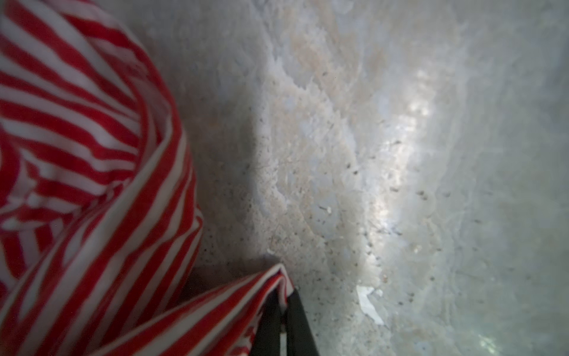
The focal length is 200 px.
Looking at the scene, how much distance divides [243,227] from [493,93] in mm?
101

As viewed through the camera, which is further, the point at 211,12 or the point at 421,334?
the point at 421,334

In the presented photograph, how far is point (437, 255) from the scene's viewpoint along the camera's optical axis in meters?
0.08

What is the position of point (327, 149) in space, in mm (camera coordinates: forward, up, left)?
(77, 12, -18)

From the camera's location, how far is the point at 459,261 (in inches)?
3.18

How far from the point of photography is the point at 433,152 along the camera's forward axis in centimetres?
7.2

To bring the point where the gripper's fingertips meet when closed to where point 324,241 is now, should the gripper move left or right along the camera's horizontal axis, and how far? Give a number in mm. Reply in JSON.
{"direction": "right", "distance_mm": 20}

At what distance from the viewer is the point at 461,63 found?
6.4 centimetres

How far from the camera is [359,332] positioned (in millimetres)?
98

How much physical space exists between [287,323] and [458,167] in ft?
0.26

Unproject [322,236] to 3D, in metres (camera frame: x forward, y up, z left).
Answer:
(0.087, -0.022, -0.018)

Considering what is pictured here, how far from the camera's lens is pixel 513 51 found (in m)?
0.06

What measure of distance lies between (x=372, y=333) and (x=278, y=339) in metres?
0.06

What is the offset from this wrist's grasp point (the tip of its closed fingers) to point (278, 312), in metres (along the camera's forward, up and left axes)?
(-0.018, 0.004, 0.000)

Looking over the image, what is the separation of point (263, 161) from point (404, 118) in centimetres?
5.4

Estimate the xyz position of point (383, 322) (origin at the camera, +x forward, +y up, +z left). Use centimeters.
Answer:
(9.4, -6.2, -4.8)

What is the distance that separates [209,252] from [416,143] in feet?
0.32

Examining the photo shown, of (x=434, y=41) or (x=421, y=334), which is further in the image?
(x=421, y=334)

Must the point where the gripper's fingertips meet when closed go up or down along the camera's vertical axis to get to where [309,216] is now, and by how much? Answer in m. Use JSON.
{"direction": "up", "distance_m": 0.037}

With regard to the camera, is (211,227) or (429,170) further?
(211,227)

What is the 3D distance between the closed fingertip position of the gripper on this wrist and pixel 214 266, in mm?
35

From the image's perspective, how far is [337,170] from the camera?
0.257ft

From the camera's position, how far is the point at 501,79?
63 mm

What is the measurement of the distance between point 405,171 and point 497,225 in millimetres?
40

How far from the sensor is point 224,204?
0.09 metres
